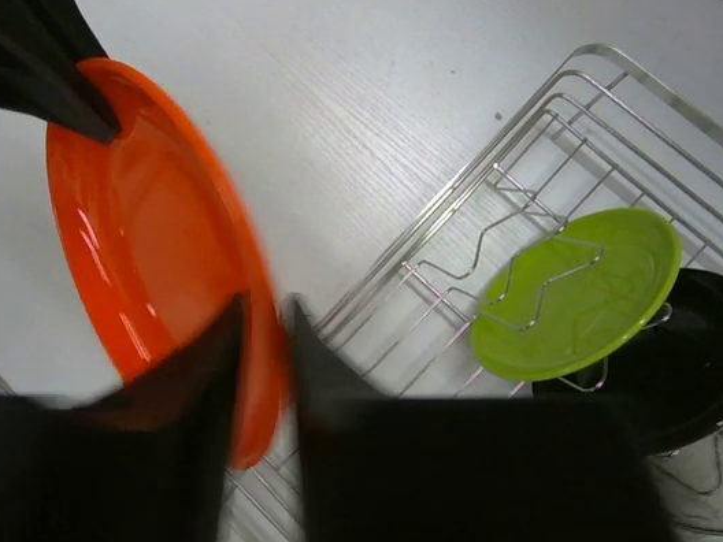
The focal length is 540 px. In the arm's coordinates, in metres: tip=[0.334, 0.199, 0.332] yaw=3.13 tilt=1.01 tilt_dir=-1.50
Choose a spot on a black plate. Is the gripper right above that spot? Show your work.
Black plate: at (667, 374)
Where the gripper would land: (266, 304)
Error right in the picture ≈ 0.221 m
Error up in the picture ≈ -0.042 m
Picture right, in the arm's axes = (cos(yaw), sin(yaw)) = (cos(3.13), sin(3.13)) = (-1.000, 0.012)
Picture up, in the arm's axes = (-sin(yaw), cos(yaw)) = (-0.012, -1.000)
Move = error right × picture right + error up × picture up = 0.221 × (-1.000, 0.012) + (-0.042) × (-0.012, -1.000) = (-0.220, 0.045) m
Target = tip + move = (0.334, 0.199) + (-0.220, 0.045) = (0.114, 0.244) m
Length of the move = √((-0.220)² + 0.045²) = 0.225 m
Lined up (within 0.02 m)? 0.225 ≥ 0.02, so no
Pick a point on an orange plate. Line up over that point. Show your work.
Orange plate: at (154, 223)
Where the gripper would land: (266, 304)
Error right in the picture ≈ -0.057 m
Error up in the picture ≈ 0.032 m
Picture right, in the arm's axes = (cos(yaw), sin(yaw)) = (cos(3.13), sin(3.13)) = (-1.000, 0.012)
Picture up, in the arm's axes = (-sin(yaw), cos(yaw)) = (-0.012, -1.000)
Move = error right × picture right + error up × picture up = -0.057 × (-1.000, 0.012) + 0.032 × (-0.012, -1.000) = (0.057, -0.033) m
Target = tip + move = (0.334, 0.199) + (0.057, -0.033) = (0.391, 0.166) m
Length of the move = √(0.057² + (-0.033)²) = 0.066 m
Lined up to begin with (within 0.02 m)? 0.066 ≥ 0.02, so no
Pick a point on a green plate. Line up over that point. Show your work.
Green plate: at (540, 329)
Where the gripper would land: (266, 304)
Error right in the picture ≈ 0.148 m
Error up in the picture ≈ -0.015 m
Picture right, in the arm's axes = (cos(yaw), sin(yaw)) = (cos(3.13), sin(3.13)) = (-1.000, 0.012)
Picture up, in the arm's axes = (-sin(yaw), cos(yaw)) = (-0.012, -1.000)
Move = error right × picture right + error up × picture up = 0.148 × (-1.000, 0.012) + (-0.015) × (-0.012, -1.000) = (-0.148, 0.017) m
Target = tip + move = (0.334, 0.199) + (-0.148, 0.017) = (0.186, 0.216) m
Length of the move = √((-0.148)² + 0.017²) = 0.149 m
Lined up to begin with (within 0.02 m)? 0.149 ≥ 0.02, so no
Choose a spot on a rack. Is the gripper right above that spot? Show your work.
Rack: at (604, 137)
Where the gripper would land: (266, 304)
Error right in the picture ≈ 0.229 m
Error up in the picture ≈ 0.141 m
Picture right, in the arm's axes = (cos(yaw), sin(yaw)) = (cos(3.13), sin(3.13)) = (-1.000, 0.012)
Picture up, in the arm's axes = (-sin(yaw), cos(yaw)) = (-0.012, -1.000)
Move = error right × picture right + error up × picture up = 0.229 × (-1.000, 0.012) + 0.141 × (-0.012, -1.000) = (-0.231, -0.138) m
Target = tip + move = (0.334, 0.199) + (-0.231, -0.138) = (0.103, 0.061) m
Length of the move = √((-0.231)² + (-0.138)²) = 0.269 m
Lined up (within 0.02 m)? 0.269 ≥ 0.02, so no
